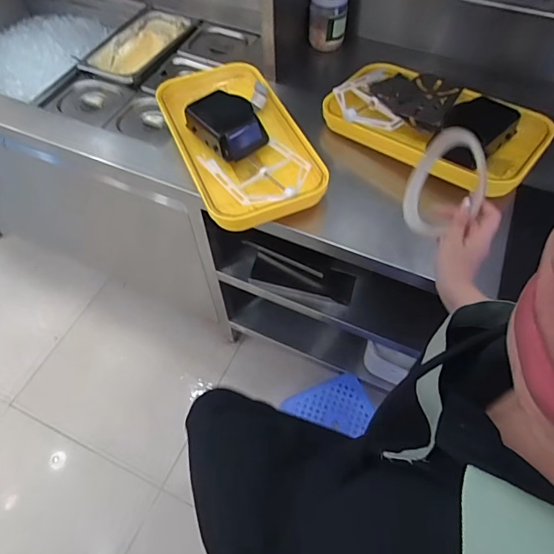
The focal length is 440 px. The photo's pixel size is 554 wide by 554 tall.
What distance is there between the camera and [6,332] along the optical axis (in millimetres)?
1613

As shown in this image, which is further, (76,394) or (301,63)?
(76,394)

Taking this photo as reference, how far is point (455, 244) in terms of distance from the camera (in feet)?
1.973

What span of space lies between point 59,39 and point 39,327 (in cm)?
98.6

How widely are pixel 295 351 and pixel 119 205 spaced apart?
37.01 inches

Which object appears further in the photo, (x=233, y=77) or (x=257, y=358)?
(x=257, y=358)

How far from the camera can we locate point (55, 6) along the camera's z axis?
4.535 feet

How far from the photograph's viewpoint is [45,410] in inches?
57.38

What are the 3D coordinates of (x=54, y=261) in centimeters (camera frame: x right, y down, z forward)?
(-90.9, -6.3, 177.8)

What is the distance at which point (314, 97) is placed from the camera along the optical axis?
3.340ft

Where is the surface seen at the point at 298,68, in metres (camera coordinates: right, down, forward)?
(0.059, -0.572, 1.195)

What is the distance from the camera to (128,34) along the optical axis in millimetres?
1218

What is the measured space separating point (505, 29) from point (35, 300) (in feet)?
6.045

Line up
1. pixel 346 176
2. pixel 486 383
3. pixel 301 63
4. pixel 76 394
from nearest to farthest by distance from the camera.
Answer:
pixel 486 383 → pixel 346 176 → pixel 301 63 → pixel 76 394

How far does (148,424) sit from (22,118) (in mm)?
988

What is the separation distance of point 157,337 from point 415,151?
3.701ft

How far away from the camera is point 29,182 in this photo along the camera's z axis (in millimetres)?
1698

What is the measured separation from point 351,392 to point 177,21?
1.156 meters

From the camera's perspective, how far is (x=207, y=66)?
114.7 centimetres

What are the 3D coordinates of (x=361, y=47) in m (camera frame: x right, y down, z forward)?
(0.225, -0.613, 1.164)

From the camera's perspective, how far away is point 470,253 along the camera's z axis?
1.923ft

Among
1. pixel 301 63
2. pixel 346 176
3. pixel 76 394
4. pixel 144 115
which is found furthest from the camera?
pixel 76 394

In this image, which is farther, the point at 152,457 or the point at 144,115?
the point at 152,457
